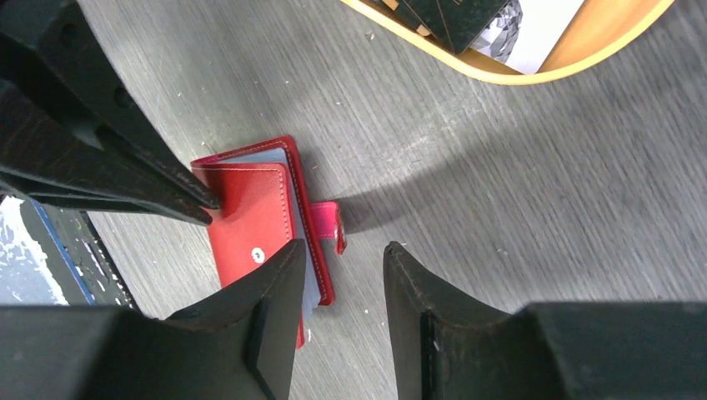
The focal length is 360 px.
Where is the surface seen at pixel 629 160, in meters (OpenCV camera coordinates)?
(0.107, -0.017, 0.136)

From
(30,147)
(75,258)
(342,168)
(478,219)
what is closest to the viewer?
(30,147)

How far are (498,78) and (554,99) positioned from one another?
0.049 m

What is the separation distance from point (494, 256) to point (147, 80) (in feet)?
0.796

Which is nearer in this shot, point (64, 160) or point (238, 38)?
point (64, 160)

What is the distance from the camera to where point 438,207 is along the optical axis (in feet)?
0.575

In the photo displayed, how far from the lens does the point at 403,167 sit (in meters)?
0.177

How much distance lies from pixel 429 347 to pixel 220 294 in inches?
2.09

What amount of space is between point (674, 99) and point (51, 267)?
50.5 centimetres

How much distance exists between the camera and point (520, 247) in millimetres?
163

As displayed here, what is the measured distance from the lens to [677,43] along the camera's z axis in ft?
0.399

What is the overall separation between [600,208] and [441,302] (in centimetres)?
10.5

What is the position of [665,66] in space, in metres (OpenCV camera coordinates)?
(0.110, -0.048, 0.124)

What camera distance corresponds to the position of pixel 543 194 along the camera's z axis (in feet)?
0.501

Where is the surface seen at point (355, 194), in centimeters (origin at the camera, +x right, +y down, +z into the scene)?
(0.3, -0.5, 19.4)

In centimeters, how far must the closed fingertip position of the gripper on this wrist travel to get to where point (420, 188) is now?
5.3

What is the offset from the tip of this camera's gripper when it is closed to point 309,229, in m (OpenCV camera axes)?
(-0.020, -0.004, 0.058)

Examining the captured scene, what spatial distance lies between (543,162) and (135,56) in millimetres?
255

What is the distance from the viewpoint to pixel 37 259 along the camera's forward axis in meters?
0.384

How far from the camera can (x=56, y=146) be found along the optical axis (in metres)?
0.122

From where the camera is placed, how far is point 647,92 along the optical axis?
12.8cm

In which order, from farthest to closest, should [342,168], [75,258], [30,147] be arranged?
[75,258] → [342,168] → [30,147]

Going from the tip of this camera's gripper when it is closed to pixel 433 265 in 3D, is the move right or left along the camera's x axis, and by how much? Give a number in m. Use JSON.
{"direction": "right", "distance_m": 0.046}

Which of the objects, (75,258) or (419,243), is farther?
(75,258)

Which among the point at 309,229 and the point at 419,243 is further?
the point at 309,229

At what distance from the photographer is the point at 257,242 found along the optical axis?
0.198 metres

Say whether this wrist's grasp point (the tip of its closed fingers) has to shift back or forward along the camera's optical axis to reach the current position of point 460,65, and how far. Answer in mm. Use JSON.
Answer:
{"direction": "back", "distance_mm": 37}
